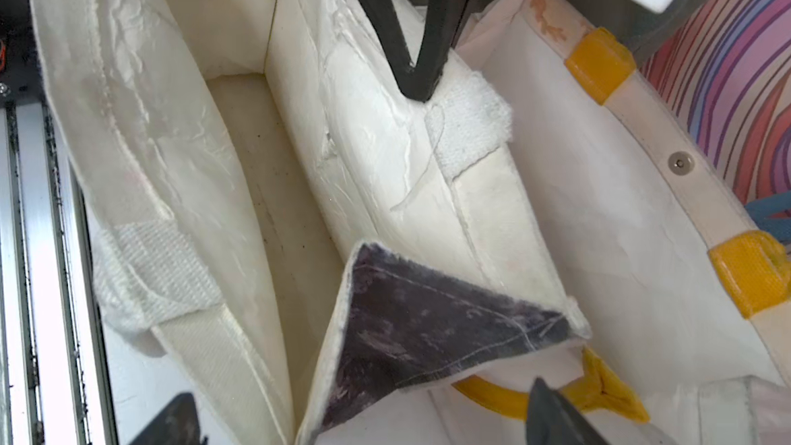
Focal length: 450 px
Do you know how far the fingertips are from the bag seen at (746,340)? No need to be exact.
295 millimeters
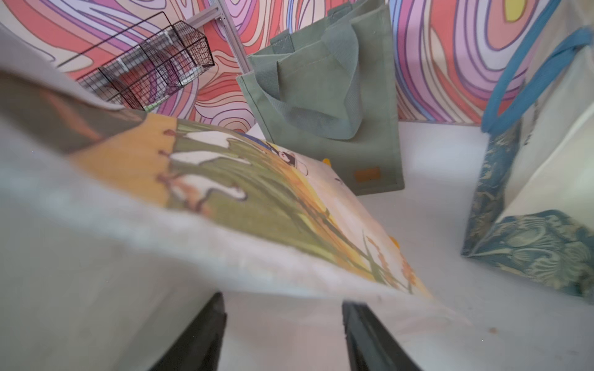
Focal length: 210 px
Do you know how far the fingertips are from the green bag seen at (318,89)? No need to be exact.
330 millimeters
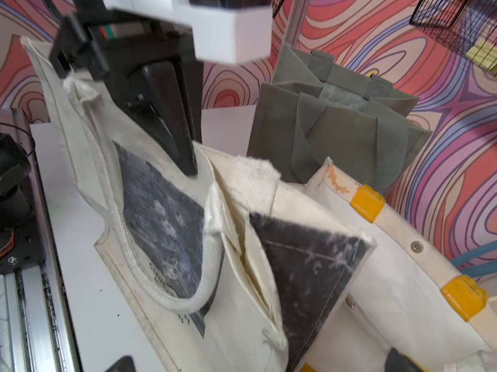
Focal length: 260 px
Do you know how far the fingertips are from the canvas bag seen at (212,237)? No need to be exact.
120 millimeters
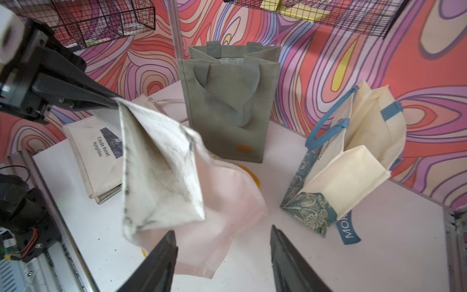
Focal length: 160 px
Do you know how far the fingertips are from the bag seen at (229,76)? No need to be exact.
377 millimeters
